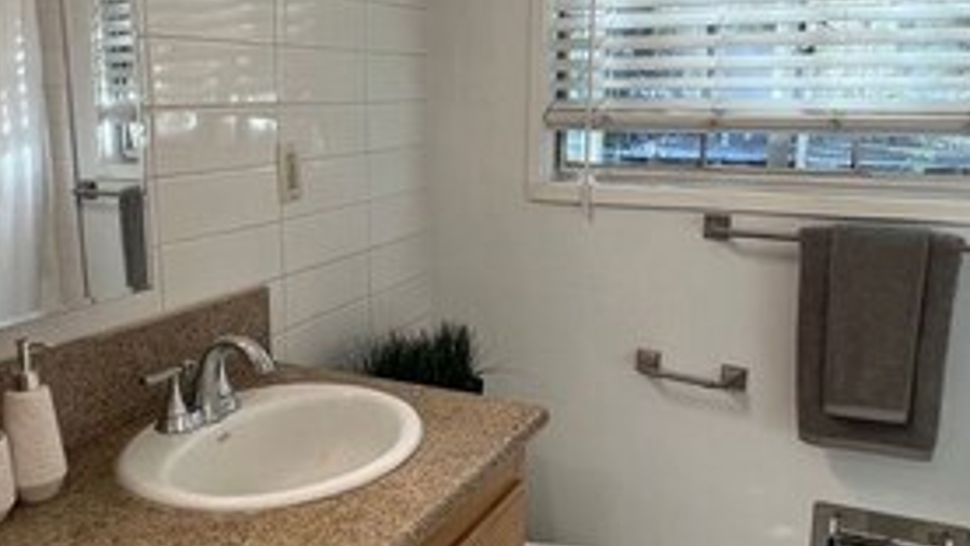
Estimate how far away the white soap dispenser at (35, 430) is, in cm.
107.5
